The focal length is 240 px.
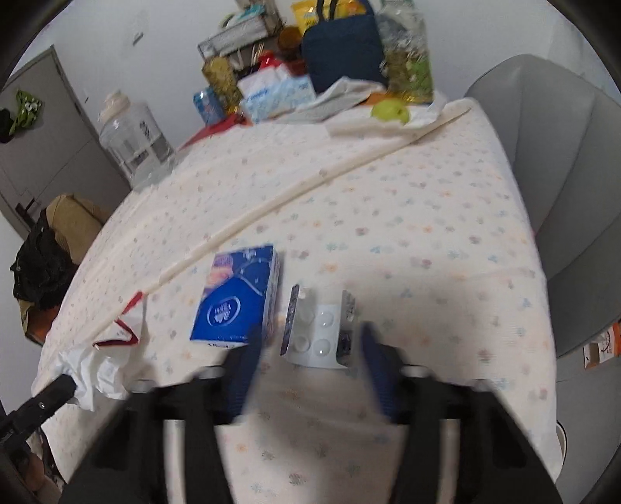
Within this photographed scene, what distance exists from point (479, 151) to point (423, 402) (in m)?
0.284

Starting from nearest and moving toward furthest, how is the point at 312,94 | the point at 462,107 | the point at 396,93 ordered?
1. the point at 462,107
2. the point at 396,93
3. the point at 312,94

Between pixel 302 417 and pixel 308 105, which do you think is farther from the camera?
pixel 308 105

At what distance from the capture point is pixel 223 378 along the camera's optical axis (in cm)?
7.4

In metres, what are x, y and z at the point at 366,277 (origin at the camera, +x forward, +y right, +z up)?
(0.154, 0.036, -0.008)

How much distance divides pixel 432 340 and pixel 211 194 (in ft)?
0.926

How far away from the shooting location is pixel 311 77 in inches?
15.61

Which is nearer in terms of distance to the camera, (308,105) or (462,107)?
(462,107)

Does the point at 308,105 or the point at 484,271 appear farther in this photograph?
the point at 308,105

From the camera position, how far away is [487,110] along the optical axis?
28.0 cm

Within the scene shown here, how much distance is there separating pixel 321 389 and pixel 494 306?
118mm

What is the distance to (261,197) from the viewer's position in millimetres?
222

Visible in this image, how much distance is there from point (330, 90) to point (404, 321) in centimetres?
45.2

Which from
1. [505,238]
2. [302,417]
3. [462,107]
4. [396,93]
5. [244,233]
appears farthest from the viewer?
[396,93]

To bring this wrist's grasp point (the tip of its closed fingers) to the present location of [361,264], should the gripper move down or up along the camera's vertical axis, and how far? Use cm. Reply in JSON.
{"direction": "up", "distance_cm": 3.7}

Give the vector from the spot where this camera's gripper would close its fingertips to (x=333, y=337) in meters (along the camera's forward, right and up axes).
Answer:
(0.007, 0.012, -0.006)

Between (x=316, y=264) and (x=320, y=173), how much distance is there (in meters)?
0.102

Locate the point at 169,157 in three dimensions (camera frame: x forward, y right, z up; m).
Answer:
(0.374, -0.278, 0.212)

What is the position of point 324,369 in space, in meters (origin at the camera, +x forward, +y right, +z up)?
(0.126, 0.008, -0.059)

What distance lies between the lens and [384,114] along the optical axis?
0.228 m

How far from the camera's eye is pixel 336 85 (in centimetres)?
36.8

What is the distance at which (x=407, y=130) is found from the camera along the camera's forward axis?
0.220 metres

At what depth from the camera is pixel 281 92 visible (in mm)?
359

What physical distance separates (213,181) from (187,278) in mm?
150

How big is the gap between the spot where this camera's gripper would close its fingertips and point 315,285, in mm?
39

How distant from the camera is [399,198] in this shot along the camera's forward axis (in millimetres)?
189

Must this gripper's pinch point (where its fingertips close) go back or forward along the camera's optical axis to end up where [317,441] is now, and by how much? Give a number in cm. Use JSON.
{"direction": "back", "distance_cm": 2.7}
